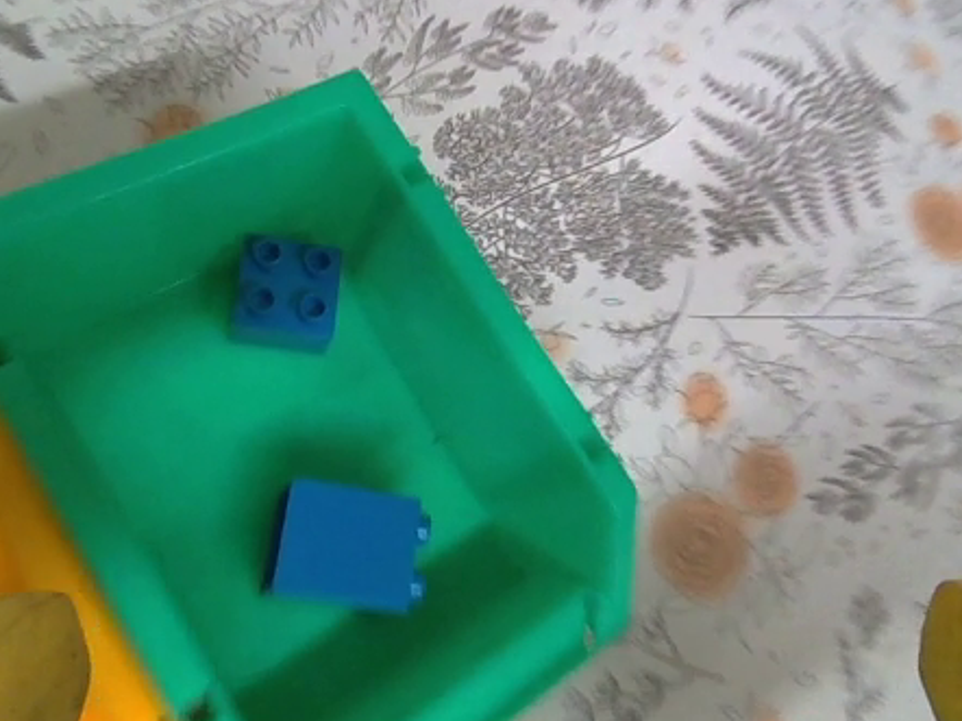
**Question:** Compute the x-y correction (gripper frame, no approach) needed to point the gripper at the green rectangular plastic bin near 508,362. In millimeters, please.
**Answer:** 4 millimeters right / 39 millimeters down

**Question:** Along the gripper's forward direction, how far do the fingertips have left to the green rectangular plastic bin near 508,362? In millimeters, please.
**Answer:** Approximately 130 millimeters

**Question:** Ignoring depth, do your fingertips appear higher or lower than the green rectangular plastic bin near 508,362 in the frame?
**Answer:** Lower

